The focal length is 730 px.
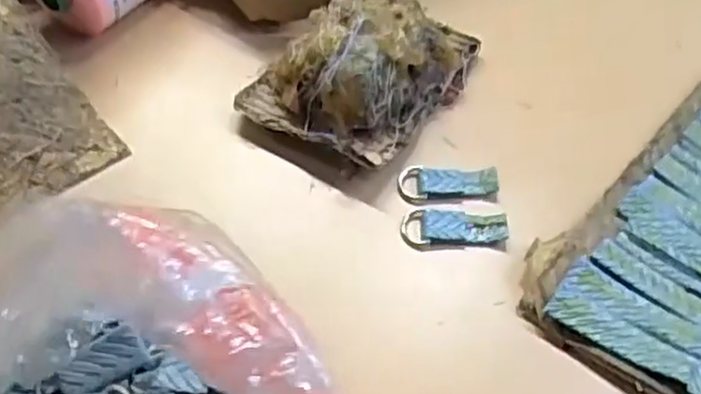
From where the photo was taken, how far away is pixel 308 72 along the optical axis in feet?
1.477

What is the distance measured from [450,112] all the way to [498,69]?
59 millimetres

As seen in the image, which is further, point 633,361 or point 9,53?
point 9,53

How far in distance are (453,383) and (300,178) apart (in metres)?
0.157

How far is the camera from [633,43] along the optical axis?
53.5cm

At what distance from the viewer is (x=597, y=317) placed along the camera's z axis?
38.2 centimetres

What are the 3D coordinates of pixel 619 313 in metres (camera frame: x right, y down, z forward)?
(0.141, 0.061, 0.384)

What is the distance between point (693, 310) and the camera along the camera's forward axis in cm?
38.8

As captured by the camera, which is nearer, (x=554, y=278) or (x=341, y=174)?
(x=554, y=278)

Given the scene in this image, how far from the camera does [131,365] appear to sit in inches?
12.08

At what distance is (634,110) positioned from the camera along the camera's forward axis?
485mm

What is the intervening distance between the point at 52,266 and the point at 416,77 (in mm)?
248

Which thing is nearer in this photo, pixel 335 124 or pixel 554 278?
pixel 554 278

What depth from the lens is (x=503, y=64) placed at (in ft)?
1.711

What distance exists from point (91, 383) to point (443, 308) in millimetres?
188

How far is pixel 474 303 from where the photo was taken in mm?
404

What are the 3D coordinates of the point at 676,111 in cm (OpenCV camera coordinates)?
(21.4, -5.6, 48.1)

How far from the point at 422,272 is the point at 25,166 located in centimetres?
25.1

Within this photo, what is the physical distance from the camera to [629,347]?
0.371m

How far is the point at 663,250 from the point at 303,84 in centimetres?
23.2

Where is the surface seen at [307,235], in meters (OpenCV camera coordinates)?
(-0.025, 0.023, 0.430)
